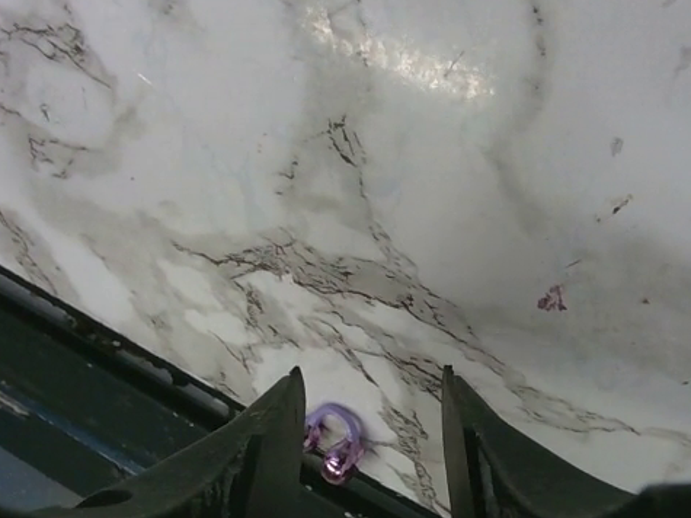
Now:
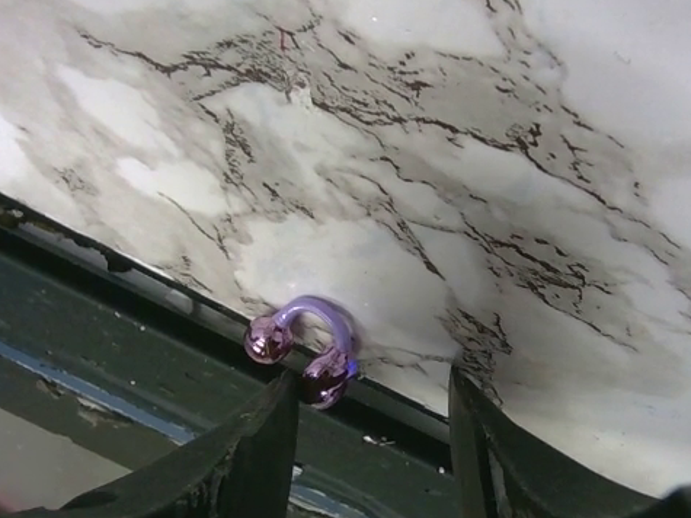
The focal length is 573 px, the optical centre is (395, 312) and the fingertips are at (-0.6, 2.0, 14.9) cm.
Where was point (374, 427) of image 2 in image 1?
[352, 505]
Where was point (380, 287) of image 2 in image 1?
[341, 392]
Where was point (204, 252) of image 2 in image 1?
[234, 369]
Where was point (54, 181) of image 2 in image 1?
[147, 322]
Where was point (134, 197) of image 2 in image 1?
[193, 333]
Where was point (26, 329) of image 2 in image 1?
[111, 427]
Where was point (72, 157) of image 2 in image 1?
[159, 309]
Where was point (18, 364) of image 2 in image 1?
[100, 454]
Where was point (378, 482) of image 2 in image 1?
out of view
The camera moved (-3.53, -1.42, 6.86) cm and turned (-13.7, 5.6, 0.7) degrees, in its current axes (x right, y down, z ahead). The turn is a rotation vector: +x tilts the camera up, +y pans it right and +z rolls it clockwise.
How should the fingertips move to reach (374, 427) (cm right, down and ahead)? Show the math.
Same point in image 1: (352, 505)
Lens distortion: small
With the camera's turn undone = (352, 505) rotated by (13.7, -5.6, -0.7) degrees = (300, 363)
Shift in x = 300 - 374 = -74 px
Pixels from centre = 300 - 395 = -95 px
Depth = (focal length * move right - pixels from centre * move ahead) / shift = (573 * (-3.53) - (-95) * 6.86) / (-74) = (-2022.69 - (-651.7)) / (-74) = -1370.99 / (-74) = 18.5 cm
Right of the camera = (x - centre x) * depth / focal length = (374 - 395) * 18.5 / 573 = -0.7 cm
Down from the camera = (y - centre y) * depth / focal length = (427 - 312) * 18.5 / 573 = 3.7 cm
From the fingertips = (right, down, depth) - fingertips = (-0.7, 3.7, 18.5) - (-0.6, 2.0, 14.9) = (-0.1, 1.7, 3.6) cm
Would closing now pinch that exact spot? no
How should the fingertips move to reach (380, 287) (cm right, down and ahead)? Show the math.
Same point in image 1: (341, 392)
Lens distortion: small
With the camera's turn undone = (341, 392) rotated by (13.7, -5.6, -0.7) degrees = (284, 255)
Shift in x = 284 - 380 = -96 px
Pixels from centre = 284 - 395 = -111 px
Depth = (focal length * move right - pixels from centre * move ahead) / shift = (573 * (-3.53) - (-111) * 6.86) / (-96) = (-2022.69 - (-761.46)) / (-96) = -1261.23 / (-96) = 13.1 cm
Right of the camera = (x - centre x) * depth / focal length = (380 - 395) * 13.1 / 573 = -0.3 cm
Down from the camera = (y - centre y) * depth / focal length = (287 - 312) * 13.1 / 573 = -0.6 cm
From the fingertips = (right, down, depth) - fingertips = (-0.3, -0.6, 13.1) - (-0.6, 2.0, 14.9) = (0.3, -2.6, -1.8) cm
Would closing now pinch that exact spot? no
